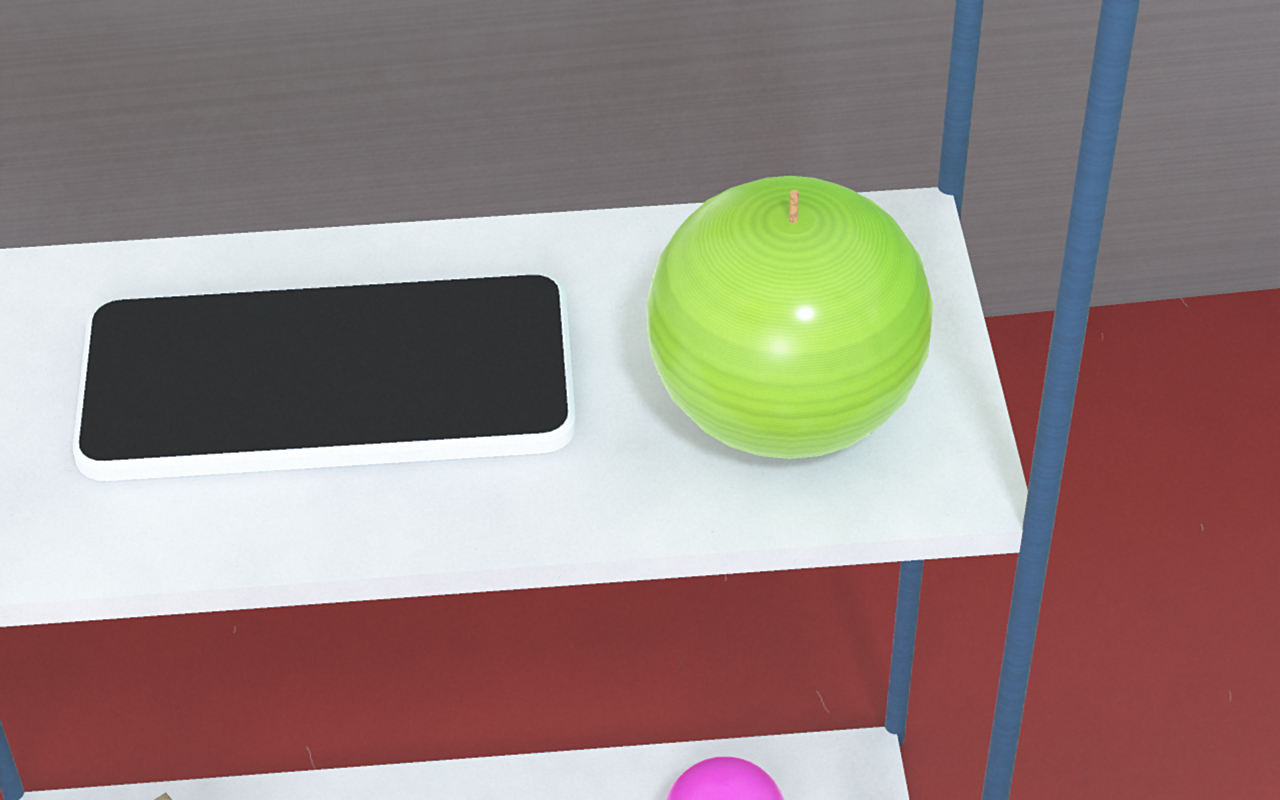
Operator: Looking at this photo, is the phone seen at (324, 377) or point (888, 568) farther from where the picture was taken?
(A) point (888, 568)
(B) the phone seen at (324, 377)
Robot: A
Operator: Using depth, how far is point (285, 267) from the phone seen at (324, 377)?
(A) 0.061 m
(B) 0.126 m
(C) 0.260 m
Robot: A
Operator: Going by depth from the camera, is point (310, 236) the nearer one relative to point (1089, 95)?
(A) Yes
(B) No
Robot: B
Operator: how far away is point (285, 267) from the camera in this shot
(A) 1.658 m
(B) 0.809 m
Robot: B
Operator: How much farther off is point (906, 786) than point (797, 226)?
(A) 0.619 m
(B) 1.176 m
(C) 0.326 m
Robot: C
Operator: how far between point (179, 541) and point (310, 236)
(A) 0.133 m
(B) 0.520 m
(C) 0.067 m
(D) 0.263 m
Robot: A
Operator: Tell me how far it is between point (1089, 95) and point (888, 568).
(A) 0.537 m
(B) 1.160 m
Robot: A
